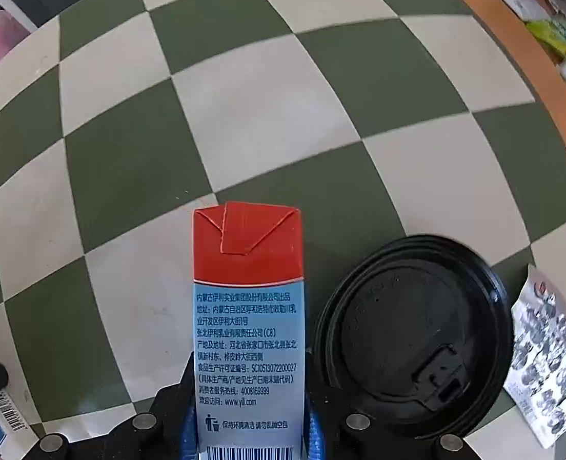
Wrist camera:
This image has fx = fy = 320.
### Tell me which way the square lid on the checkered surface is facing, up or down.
The lid is round, not square.

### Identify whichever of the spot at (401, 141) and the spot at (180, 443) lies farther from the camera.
The spot at (401, 141).

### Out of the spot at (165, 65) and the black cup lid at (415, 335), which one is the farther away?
The spot at (165, 65).

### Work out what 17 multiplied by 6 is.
17 multiplied by 6 is 102.

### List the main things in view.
Carton, round black lid, checkered surface, gripper, silvery packet

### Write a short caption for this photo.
Drink carton held over a checkered surface

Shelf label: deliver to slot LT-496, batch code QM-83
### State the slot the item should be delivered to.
LT-496

